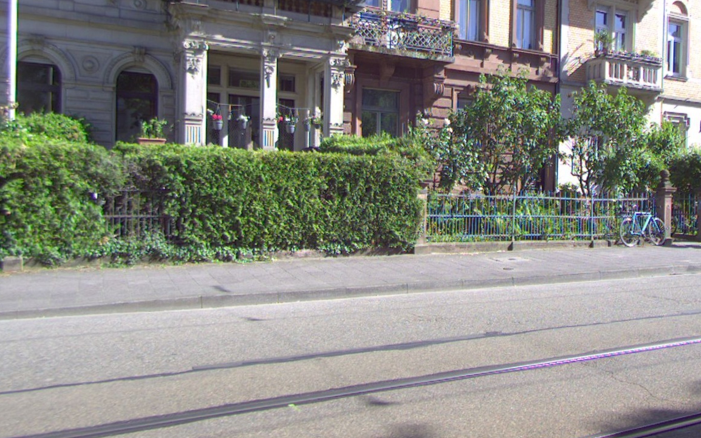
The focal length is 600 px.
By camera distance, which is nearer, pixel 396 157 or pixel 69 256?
pixel 69 256

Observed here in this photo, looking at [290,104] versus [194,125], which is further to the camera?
[290,104]

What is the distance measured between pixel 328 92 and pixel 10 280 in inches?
344

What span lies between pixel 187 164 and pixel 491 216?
722 cm

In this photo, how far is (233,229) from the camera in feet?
35.3

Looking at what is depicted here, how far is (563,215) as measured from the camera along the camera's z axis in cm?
1447

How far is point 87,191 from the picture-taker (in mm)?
9885

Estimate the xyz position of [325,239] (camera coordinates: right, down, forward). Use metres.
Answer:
(-0.45, 0.36, 11.46)

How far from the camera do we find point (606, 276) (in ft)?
35.1

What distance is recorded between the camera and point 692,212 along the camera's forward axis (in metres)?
16.8

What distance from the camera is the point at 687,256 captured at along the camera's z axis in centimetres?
1223

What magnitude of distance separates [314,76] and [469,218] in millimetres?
5910

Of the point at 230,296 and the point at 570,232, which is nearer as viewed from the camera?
the point at 230,296

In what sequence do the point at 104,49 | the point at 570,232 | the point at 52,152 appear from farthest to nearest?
the point at 104,49 > the point at 570,232 > the point at 52,152

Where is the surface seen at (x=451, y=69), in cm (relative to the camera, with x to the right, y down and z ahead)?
(332, -470, 1913)

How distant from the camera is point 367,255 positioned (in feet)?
38.1

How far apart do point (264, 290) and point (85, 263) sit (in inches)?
128

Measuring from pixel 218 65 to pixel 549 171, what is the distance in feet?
39.2

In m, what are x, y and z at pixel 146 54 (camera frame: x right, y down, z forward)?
(-5.19, -4.06, 15.68)

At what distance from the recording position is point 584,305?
7769 millimetres

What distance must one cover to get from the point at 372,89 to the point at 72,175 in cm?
1067

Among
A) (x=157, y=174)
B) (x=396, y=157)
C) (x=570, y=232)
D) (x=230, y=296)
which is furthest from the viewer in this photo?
(x=570, y=232)

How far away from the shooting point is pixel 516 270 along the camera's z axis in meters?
10.4
